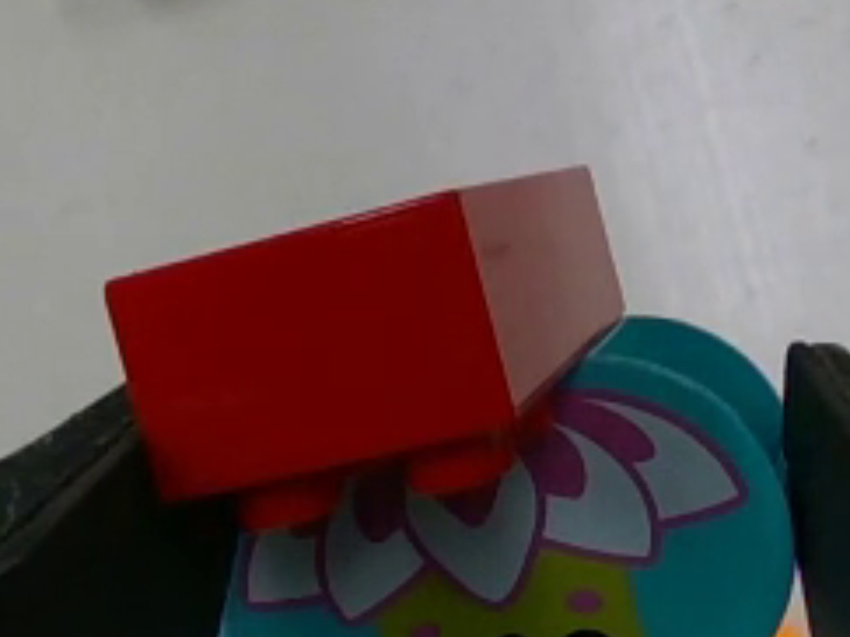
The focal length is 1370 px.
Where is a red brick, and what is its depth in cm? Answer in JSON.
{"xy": [362, 327], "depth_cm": 11.0}
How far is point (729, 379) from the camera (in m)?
0.15
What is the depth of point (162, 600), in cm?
11.9
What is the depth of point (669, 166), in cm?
37.5
